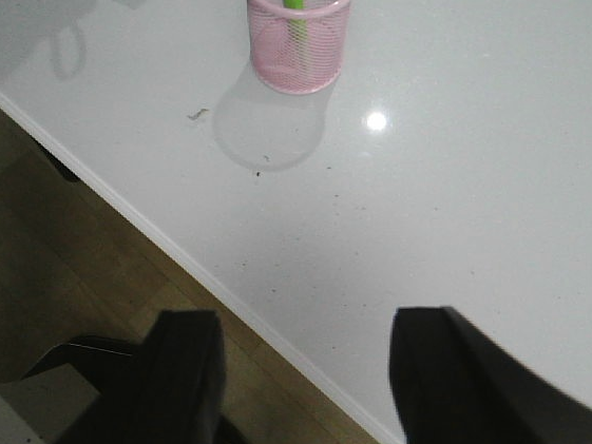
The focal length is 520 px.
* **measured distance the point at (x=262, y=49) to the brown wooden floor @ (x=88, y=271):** 90.4 centimetres.
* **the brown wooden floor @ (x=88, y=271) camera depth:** 115.9 centimetres.
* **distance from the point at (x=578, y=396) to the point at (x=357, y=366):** 15.2 centimetres.
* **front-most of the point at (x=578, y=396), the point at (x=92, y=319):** The point at (x=578, y=396).
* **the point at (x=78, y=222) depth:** 119.7 centimetres.
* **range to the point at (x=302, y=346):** 37.0 centimetres.
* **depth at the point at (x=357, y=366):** 36.7 centimetres.
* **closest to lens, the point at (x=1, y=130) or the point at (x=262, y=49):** The point at (x=262, y=49).
